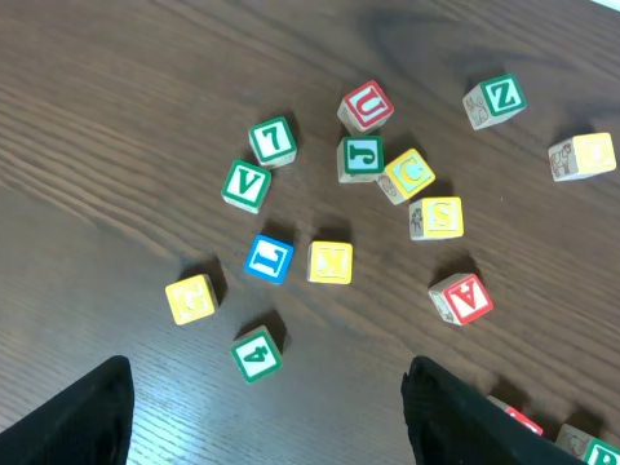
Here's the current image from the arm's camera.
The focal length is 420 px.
**fingertips—the pale yellow cube @ (435,212) distance, in inches? Round it. Number only.**
10

**Tell me how far into the scene the pale-yellow-topped cube @ (189,292) sits, measured from the camera. Use inches. Round it. Number only.**
12

**What's the horizontal offset of the pale-yellow-topped cube @ (189,292) from the tool tip in this view, in inches? Round it.**
2 left

